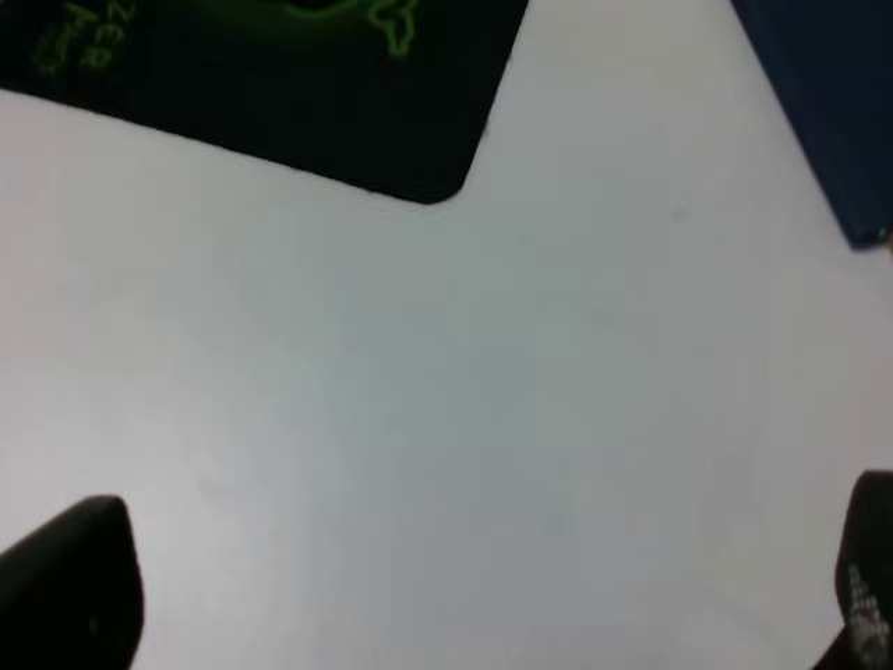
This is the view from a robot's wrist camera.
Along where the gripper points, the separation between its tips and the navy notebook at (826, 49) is 30 centimeters.
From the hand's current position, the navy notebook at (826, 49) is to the right.
